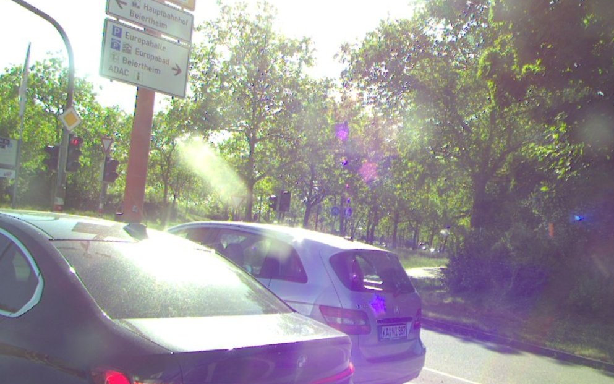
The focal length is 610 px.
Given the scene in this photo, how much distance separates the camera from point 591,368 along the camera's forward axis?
33.4ft

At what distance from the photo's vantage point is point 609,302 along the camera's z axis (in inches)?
520

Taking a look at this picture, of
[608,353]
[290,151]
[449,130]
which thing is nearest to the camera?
[608,353]

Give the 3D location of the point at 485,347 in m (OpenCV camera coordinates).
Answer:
(3.35, 2.80, 11.06)

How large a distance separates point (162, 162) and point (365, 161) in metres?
26.3

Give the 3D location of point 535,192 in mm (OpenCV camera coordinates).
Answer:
(6263, 3, 16392)

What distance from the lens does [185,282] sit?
9.83 feet

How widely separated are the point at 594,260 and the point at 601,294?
82.6 inches

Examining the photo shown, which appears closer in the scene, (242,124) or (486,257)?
(486,257)

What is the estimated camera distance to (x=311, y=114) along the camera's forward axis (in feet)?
110

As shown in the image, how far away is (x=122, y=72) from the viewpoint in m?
13.3

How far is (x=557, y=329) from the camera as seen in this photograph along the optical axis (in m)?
12.9

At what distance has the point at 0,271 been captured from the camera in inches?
118

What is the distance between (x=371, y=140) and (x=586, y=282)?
1873 centimetres

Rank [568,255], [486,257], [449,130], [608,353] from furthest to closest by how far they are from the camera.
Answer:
1. [449,130]
2. [486,257]
3. [568,255]
4. [608,353]

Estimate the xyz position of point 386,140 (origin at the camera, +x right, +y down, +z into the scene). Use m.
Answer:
(3.95, -2.41, 30.02)

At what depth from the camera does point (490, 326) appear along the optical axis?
12.9 meters

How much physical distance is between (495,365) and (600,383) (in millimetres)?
1566

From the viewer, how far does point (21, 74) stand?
36.9 metres

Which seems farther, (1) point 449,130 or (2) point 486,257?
(1) point 449,130

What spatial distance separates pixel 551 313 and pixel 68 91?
114 feet

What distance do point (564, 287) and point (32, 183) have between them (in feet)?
244
